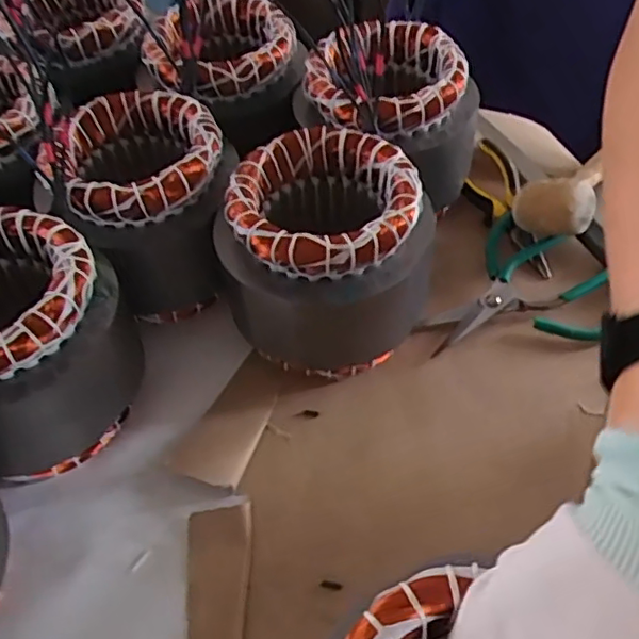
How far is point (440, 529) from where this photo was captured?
1.365 feet

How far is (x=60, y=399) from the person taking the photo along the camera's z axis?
1.291 ft

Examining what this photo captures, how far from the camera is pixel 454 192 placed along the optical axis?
1.886 ft

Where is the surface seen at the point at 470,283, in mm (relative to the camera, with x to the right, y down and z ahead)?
(128, -30, 540)

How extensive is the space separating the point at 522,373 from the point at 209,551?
0.844ft

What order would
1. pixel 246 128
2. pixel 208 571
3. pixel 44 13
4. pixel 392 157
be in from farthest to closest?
pixel 44 13, pixel 246 128, pixel 392 157, pixel 208 571

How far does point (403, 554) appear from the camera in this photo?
0.406 m

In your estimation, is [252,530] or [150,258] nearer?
[252,530]

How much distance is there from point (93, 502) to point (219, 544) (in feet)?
0.313

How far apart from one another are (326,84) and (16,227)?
260 millimetres

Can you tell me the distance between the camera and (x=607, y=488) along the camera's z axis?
0.772ft

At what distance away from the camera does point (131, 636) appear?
373 mm

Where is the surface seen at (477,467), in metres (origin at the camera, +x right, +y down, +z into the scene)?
(0.109, 0.102, 0.439)

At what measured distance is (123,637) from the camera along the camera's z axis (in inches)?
14.68

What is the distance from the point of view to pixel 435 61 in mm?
546

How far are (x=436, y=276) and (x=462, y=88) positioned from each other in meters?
0.153

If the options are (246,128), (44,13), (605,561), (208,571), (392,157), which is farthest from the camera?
(44,13)

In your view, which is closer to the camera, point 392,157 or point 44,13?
point 392,157

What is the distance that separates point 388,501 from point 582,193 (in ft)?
0.948

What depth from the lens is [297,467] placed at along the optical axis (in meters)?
0.446

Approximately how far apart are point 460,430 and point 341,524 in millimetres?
110

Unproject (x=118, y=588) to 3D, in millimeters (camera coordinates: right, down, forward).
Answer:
(-123, 165, 391)

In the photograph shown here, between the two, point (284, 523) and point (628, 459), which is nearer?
point (628, 459)
